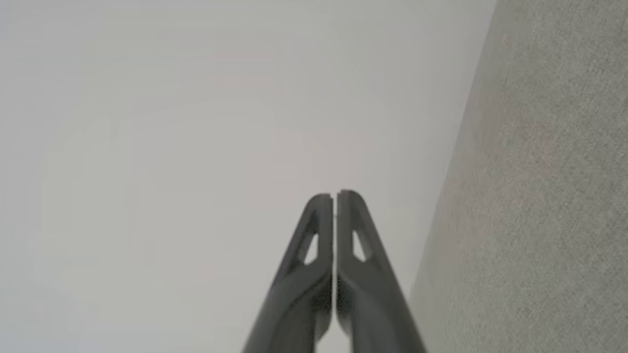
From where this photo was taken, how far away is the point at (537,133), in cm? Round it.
Around 25 cm.

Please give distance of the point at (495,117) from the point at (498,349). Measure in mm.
About 159 mm.

